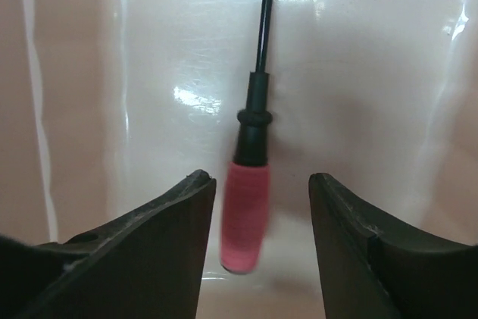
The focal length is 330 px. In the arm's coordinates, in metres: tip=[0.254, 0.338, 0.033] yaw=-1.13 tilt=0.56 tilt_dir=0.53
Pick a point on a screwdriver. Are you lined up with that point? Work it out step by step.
Screwdriver: pixel (254, 126)
Spot straight below the gripper: (261, 169)
Gap right in the picture ≈ -0.004 m
Gap up in the picture ≈ 0.020 m
Picture right, in the arm's axes = (cos(yaw), sin(yaw)) = (cos(-1.13), sin(-1.13)) = (0.427, -0.904)
Picture up, in the arm's axes = (-sin(yaw), cos(yaw)) = (0.904, 0.427)
Move = gap right × picture right + gap up × picture up = -0.004 × (0.427, -0.904) + 0.020 × (0.904, 0.427) = (0.016, 0.012) m
Goal = tip + move = (0.254, 0.338) + (0.016, 0.012) = (0.270, 0.350) m
Distance to move = √(0.016² + 0.012²) = 0.02000 m
Lined up (within 0.02 m)? 0.02000 ≥ 0.02, so no
